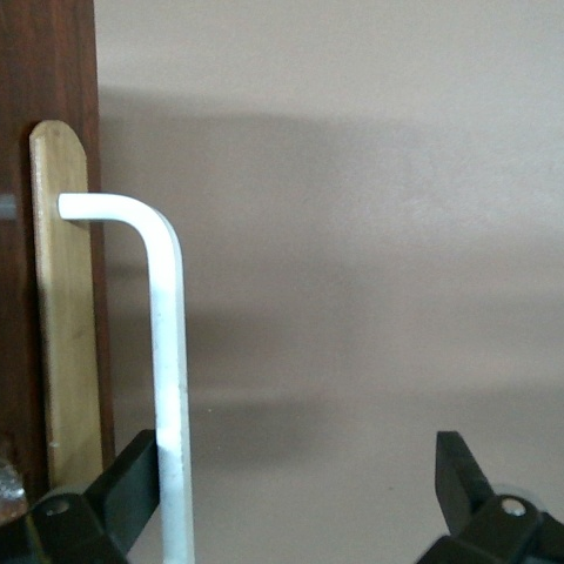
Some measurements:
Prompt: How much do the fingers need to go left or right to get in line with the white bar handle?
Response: 6.7cm to the left

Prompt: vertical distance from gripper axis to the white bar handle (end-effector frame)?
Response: 8.9cm up

